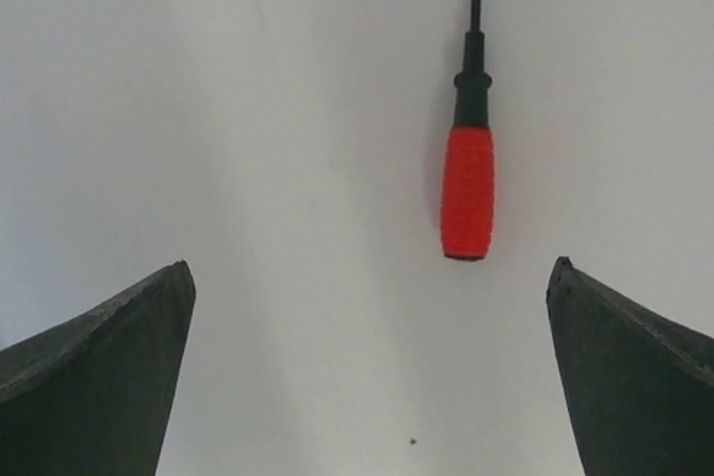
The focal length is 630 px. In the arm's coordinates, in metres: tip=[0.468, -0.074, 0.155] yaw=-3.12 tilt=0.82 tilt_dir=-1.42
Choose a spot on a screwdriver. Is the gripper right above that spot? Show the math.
Screwdriver: at (467, 203)
Where the gripper would land: (412, 218)
Gap right in the picture ≈ 0.024 m
Gap up in the picture ≈ 0.008 m
Picture right, in the arm's axes = (cos(yaw), sin(yaw)) = (cos(-3.12), sin(-3.12)) = (-1.000, -0.022)
Picture up, in the arm's axes = (-sin(yaw), cos(yaw)) = (0.022, -1.000)
Move = gap right * picture right + gap up * picture up = 0.024 * (-1.000, -0.022) + 0.008 * (0.022, -1.000) = (-0.024, -0.009) m
New position = tip + move = (0.468, -0.074) + (-0.024, -0.009) = (0.444, -0.083) m
Length of the move = sqrt((-0.024)^2 + (-0.009)^2) = 0.026 m
Lined up (within 0.02 m)? 0.026 >= 0.02, so no
